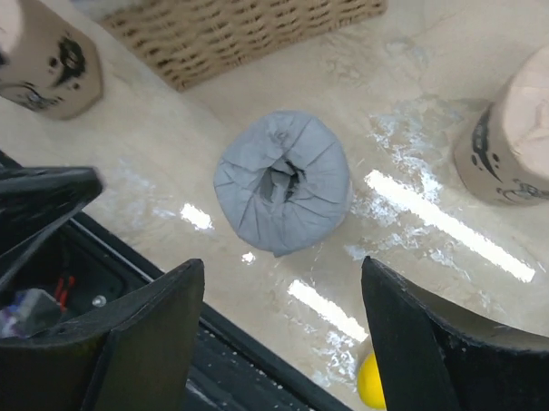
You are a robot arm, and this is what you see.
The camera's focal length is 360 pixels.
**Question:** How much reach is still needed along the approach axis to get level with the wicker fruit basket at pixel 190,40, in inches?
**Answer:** 10.1 inches along the approach axis.

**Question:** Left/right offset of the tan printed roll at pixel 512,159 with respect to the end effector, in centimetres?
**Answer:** For the tan printed roll at pixel 512,159: 16.0 centimetres right.

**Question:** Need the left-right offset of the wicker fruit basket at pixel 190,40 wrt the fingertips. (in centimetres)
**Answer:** 8.7 centimetres left or so.

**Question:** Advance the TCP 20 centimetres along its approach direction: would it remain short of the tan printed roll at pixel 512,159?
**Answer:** No.

